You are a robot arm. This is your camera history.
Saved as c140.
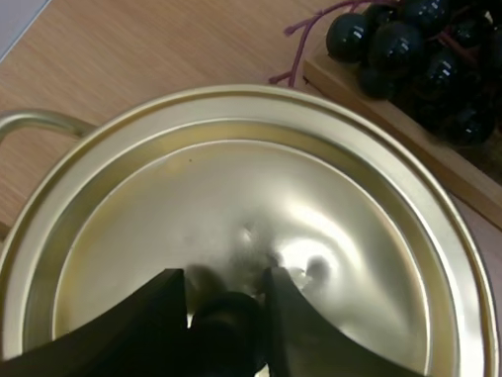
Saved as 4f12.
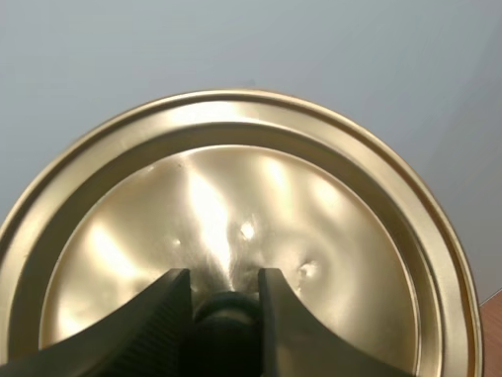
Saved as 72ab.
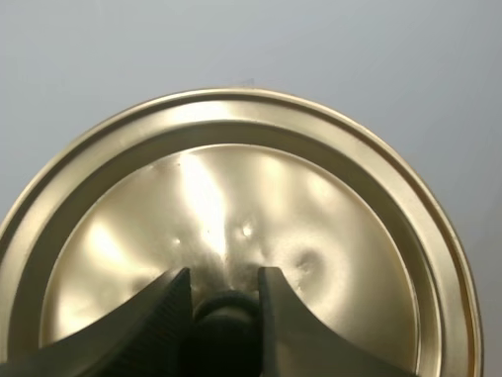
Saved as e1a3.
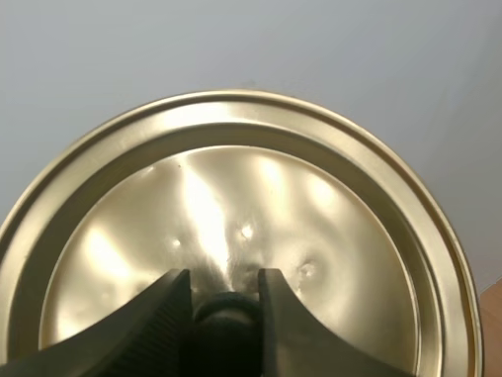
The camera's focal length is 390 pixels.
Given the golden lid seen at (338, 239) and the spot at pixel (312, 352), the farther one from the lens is the golden lid seen at (338, 239).
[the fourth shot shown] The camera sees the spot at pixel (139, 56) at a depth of 33.4 centimeters.
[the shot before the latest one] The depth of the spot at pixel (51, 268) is 14.4 centimeters.
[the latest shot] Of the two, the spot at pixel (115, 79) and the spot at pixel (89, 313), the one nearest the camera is the spot at pixel (89, 313).
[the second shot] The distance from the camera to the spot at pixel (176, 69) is 31.5 centimeters.
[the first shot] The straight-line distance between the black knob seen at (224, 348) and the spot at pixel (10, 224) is 17.3 centimeters.
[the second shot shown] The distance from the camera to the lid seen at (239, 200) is 13.9 centimeters.
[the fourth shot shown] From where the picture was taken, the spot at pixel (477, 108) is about 45.4 centimeters away.
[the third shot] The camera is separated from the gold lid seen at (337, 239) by 13.8 centimeters.
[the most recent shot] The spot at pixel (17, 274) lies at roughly 13.7 centimeters from the camera.
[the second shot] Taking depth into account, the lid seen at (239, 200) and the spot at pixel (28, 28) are 23.8 centimeters apart.
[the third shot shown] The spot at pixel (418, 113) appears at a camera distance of 39.9 centimeters.
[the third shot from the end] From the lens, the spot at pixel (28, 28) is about 27.7 centimeters away.
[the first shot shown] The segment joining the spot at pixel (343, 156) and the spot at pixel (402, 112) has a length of 6.3 centimeters.
